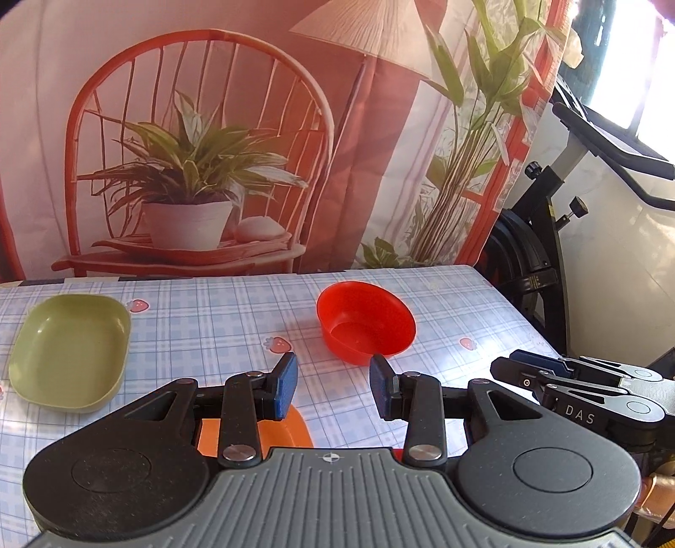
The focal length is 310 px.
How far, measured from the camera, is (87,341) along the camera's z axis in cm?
27.6

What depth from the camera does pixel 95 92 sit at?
10.33 inches

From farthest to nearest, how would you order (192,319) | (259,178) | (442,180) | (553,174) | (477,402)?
(553,174), (442,180), (259,178), (192,319), (477,402)

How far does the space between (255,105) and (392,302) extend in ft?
1.073

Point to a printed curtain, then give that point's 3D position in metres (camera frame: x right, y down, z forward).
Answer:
[253,148], at (-0.113, -0.200, 0.422)

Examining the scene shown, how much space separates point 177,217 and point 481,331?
0.517 m

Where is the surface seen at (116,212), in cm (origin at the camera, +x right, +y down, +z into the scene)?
(-32.6, -11.0, 39.1)

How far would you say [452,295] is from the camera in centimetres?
53.2

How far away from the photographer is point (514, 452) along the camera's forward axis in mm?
53

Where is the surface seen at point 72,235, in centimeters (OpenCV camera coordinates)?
(-41.6, -8.0, 37.7)

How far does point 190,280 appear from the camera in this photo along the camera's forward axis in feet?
1.357

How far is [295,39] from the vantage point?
0.327 metres

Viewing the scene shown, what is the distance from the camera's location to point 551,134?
2.341 feet

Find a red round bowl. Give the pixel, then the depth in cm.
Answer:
[365,323], 41.1 cm

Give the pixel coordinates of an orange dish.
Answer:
[295,430]

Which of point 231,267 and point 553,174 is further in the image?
point 553,174

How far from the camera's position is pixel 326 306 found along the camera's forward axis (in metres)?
0.378

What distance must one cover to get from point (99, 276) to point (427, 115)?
2.115 ft

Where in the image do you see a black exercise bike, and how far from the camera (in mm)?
[544, 236], 724 mm

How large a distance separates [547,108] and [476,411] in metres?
1.054

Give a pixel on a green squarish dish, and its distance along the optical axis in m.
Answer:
[70, 350], 0.258 m

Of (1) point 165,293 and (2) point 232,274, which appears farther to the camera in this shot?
(2) point 232,274
